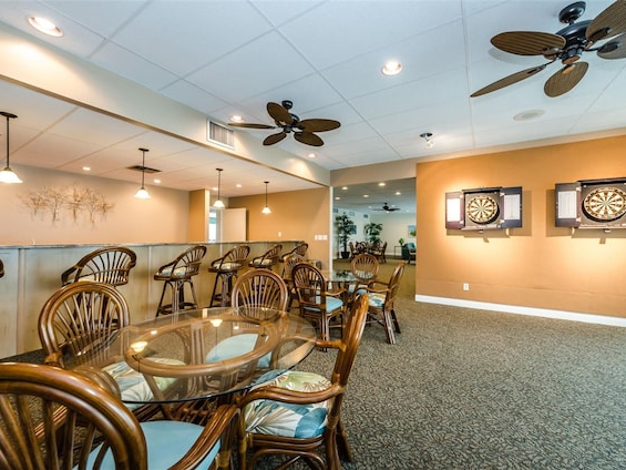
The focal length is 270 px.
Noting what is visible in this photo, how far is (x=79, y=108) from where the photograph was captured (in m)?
2.65

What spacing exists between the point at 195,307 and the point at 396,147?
13.5ft

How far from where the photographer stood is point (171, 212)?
7195 millimetres

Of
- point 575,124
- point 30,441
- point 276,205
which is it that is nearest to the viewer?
point 30,441

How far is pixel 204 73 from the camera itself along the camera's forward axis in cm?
255

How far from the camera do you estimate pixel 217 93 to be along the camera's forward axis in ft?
9.51

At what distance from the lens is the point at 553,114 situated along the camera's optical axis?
323 centimetres

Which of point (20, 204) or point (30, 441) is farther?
point (20, 204)

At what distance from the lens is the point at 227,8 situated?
5.98 feet

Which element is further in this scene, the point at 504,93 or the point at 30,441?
the point at 504,93

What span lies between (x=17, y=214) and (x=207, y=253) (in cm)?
361

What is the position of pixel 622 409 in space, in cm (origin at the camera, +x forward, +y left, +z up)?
(185, -222, -125)

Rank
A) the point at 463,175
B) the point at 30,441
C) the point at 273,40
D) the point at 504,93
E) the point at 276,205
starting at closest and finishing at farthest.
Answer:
the point at 30,441
the point at 273,40
the point at 504,93
the point at 463,175
the point at 276,205

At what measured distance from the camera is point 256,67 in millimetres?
2423

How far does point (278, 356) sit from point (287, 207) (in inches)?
231

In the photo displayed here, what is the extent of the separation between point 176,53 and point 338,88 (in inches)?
58.1

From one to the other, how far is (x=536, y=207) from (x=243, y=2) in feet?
15.4

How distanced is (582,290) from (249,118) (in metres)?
5.26

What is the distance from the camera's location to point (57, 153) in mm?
4199

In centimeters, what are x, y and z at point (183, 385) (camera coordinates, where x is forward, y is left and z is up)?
(120, 57, -66)

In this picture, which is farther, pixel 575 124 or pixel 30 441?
pixel 575 124

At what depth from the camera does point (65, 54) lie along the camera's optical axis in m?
2.32

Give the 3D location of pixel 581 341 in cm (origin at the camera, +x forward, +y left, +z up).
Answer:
(302, -314, -125)
